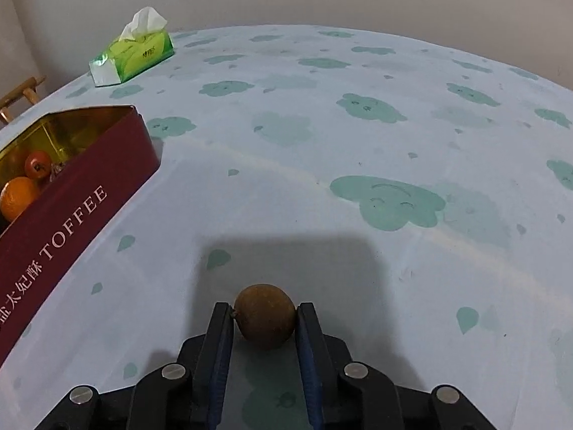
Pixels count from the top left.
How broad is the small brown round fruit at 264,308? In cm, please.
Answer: Around 2.3 centimeters across.
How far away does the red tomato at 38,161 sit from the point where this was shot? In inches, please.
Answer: That's 9.3 inches.
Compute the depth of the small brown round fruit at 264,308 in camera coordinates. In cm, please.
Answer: Close to 11.3 centimeters.
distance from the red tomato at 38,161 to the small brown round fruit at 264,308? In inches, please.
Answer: Just about 10.6 inches.
